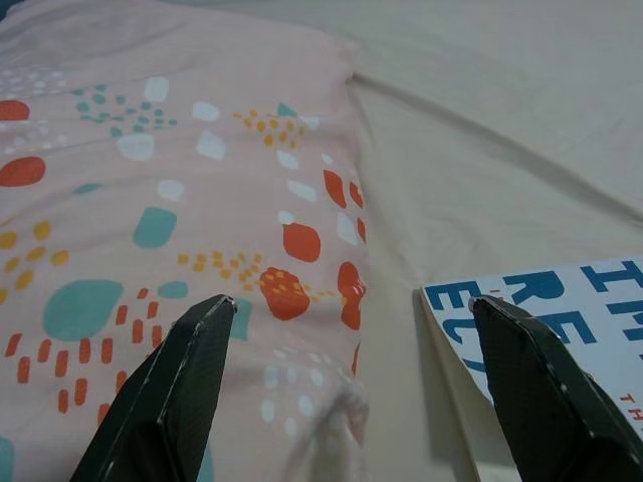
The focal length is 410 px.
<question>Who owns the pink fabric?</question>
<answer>The photo can't show who owns it, so I can't tell.</answer>
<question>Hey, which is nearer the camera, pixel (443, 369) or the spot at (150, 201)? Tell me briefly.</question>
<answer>I'd say the spot at (150, 201).</answer>
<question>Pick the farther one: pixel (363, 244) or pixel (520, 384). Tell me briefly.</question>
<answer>Looks like pixel (363, 244).</answer>
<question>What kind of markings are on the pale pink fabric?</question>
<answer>It has scattered spots, blobs and short dashes in teal, orange-red, yellow and white.</answer>
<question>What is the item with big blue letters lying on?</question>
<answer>It is lying on a plain, pale cloth surface.</answer>
